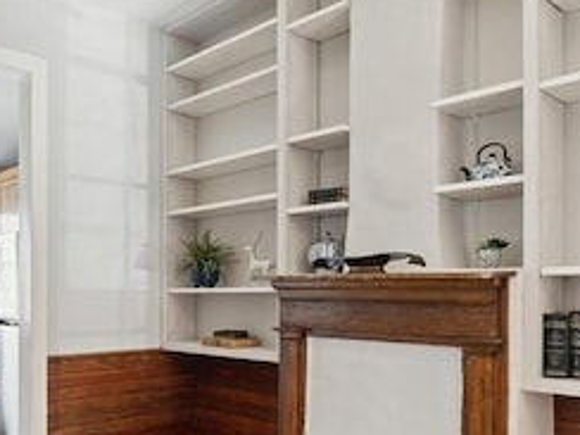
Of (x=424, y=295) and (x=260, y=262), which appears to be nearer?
(x=424, y=295)

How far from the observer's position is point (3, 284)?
3951 millimetres

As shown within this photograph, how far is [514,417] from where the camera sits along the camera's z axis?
7.37 ft

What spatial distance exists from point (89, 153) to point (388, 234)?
6.11ft

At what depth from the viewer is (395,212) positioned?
2842mm

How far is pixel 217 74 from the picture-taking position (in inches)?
165

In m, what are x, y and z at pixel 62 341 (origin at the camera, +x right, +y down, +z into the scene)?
(-1.30, 0.71, 3.38)

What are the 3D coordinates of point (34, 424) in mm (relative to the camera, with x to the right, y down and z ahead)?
(-1393, 1128, 3153)

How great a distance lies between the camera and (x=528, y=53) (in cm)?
247

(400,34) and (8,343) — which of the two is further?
(8,343)

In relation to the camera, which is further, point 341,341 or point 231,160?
point 231,160

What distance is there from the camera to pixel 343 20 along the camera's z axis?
130 inches

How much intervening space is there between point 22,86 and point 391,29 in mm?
1977

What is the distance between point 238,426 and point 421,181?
6.16 ft

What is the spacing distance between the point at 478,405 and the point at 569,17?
5.03 feet

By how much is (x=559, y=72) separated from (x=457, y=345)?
1093 mm

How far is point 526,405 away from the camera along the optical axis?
2.30m

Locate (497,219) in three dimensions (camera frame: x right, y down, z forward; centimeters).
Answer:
(85, 3, 272)

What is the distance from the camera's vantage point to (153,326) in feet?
12.6

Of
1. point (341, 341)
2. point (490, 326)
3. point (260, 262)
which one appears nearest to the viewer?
point (490, 326)

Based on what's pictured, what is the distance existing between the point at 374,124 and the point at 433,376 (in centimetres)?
118

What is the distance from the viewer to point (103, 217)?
145 inches

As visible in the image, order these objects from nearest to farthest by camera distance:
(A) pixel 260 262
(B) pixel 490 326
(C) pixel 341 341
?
(B) pixel 490 326
(C) pixel 341 341
(A) pixel 260 262
